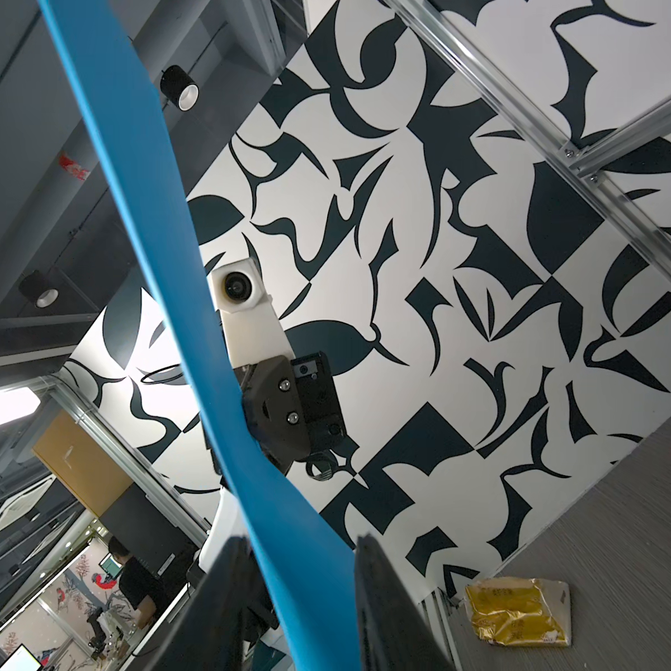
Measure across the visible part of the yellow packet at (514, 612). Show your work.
Physical size: about 15.8 cm
Endpoints: (467, 612), (571, 612)
Apparent size = 571 - 467 = 104 px
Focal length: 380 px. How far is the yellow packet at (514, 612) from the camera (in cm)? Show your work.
Distance from the camera = focal length * physical size / apparent size = 380 * 15.8 / 104 = 57.7 cm
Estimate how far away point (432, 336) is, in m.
0.742
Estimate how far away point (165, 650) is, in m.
0.061
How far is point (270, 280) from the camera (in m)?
0.762
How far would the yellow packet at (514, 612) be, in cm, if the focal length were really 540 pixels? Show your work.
Distance from the camera = focal length * physical size / apparent size = 540 * 15.8 / 104 = 82.0 cm
